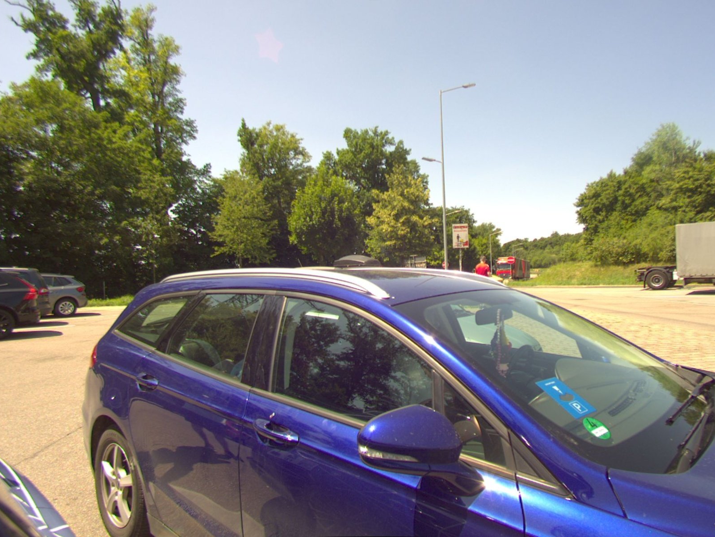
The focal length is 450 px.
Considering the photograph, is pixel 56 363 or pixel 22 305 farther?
pixel 22 305

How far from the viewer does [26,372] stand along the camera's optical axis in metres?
7.13

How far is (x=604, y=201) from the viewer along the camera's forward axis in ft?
147

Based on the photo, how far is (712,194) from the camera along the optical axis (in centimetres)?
3379

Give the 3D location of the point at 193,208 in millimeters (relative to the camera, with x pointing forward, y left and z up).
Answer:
(42471, 15342, 5471)

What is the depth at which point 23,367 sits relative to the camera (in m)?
7.51

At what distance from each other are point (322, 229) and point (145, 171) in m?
12.7

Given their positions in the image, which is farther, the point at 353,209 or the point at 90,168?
the point at 353,209

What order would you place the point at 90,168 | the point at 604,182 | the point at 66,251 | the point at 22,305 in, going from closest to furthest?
the point at 22,305 → the point at 90,168 → the point at 66,251 → the point at 604,182

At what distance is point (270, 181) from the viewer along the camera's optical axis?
43881mm

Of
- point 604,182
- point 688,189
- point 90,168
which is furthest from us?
point 604,182

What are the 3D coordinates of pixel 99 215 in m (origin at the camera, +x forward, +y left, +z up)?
(31.19, 17.54, 3.49)

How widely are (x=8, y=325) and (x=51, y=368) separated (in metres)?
4.72

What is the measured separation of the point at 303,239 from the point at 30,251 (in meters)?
16.7

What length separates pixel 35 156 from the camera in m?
27.3

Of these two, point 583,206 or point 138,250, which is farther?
point 583,206

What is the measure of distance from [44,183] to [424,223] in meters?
19.9

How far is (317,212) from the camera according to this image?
113 feet

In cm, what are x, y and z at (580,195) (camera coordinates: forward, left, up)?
(4824, -2473, 784)

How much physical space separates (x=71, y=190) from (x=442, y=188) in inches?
839

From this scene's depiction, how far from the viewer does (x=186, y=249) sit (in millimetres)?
38229

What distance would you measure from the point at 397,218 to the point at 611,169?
34.2 m

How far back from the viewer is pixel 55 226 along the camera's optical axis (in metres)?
26.0
